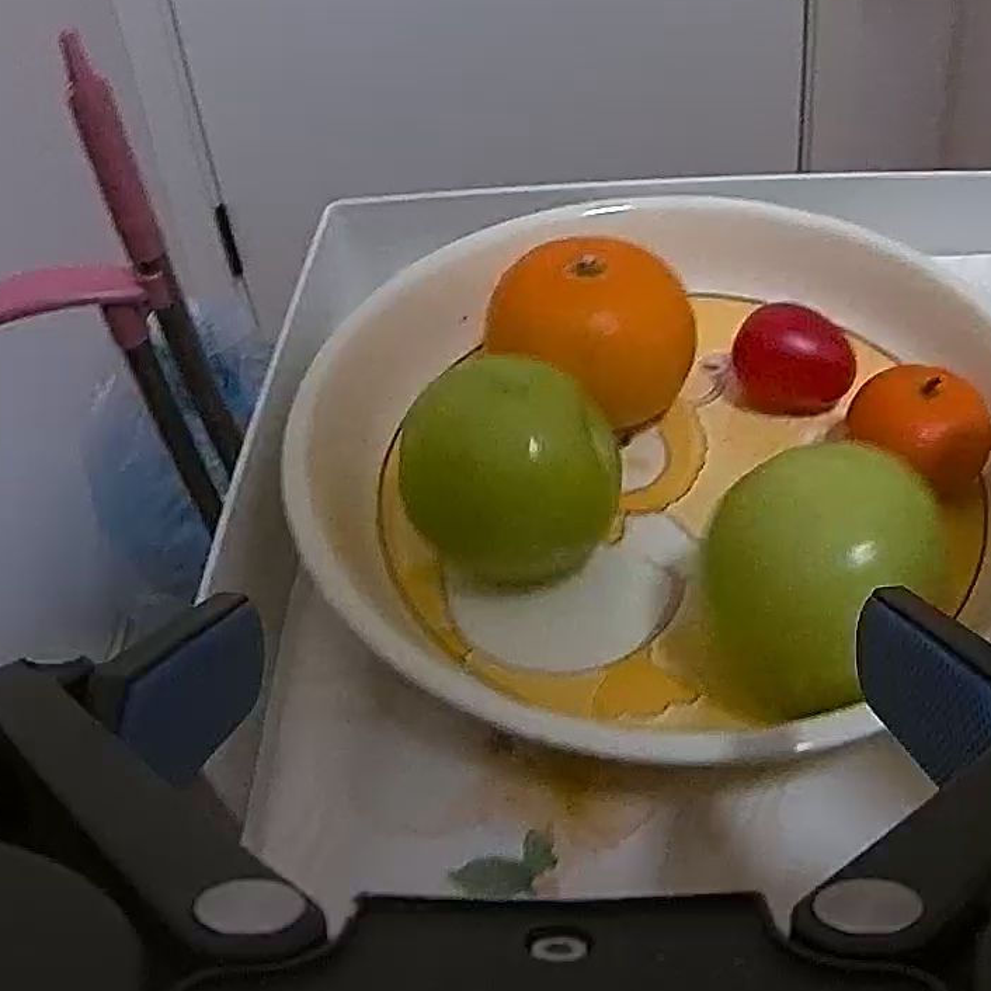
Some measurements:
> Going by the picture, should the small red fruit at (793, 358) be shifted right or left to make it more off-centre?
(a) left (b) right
b
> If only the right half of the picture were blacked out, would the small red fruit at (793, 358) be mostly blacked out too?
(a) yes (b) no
a
